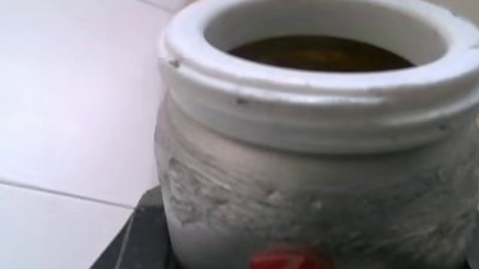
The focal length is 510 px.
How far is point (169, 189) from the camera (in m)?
0.065
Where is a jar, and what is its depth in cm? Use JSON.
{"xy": [322, 190], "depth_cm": 5.5}
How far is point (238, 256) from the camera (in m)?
0.061
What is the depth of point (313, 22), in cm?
7.1
